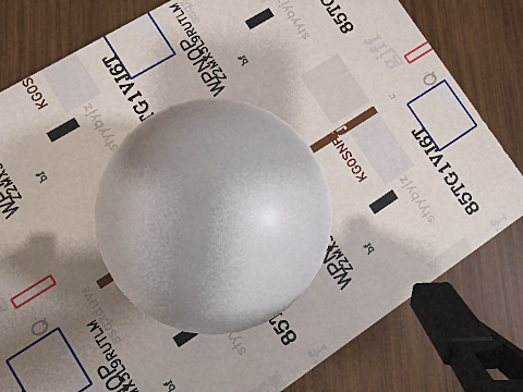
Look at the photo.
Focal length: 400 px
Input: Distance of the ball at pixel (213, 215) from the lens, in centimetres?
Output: That's 8.3 centimeters.
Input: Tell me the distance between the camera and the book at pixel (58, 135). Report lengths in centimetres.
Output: It's 14.6 centimeters away.
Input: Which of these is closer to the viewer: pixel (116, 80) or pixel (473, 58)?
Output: pixel (116, 80)
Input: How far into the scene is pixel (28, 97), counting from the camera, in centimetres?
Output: Looks like 14.7 centimeters.
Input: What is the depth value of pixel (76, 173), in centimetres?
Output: 14.5 centimeters from the camera.
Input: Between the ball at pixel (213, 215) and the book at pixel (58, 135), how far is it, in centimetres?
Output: About 9.5 centimeters.
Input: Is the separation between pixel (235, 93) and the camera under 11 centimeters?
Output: no
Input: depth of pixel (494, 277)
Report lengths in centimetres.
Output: 17.2 centimeters, roughly.
